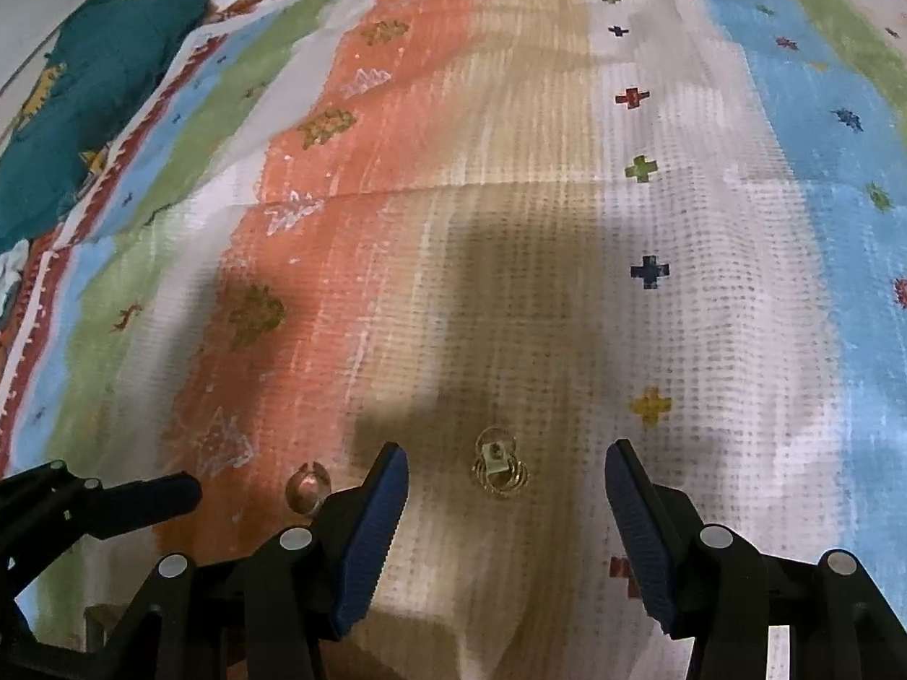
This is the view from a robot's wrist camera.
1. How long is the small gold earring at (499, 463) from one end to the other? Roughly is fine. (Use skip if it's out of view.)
3 centimeters.
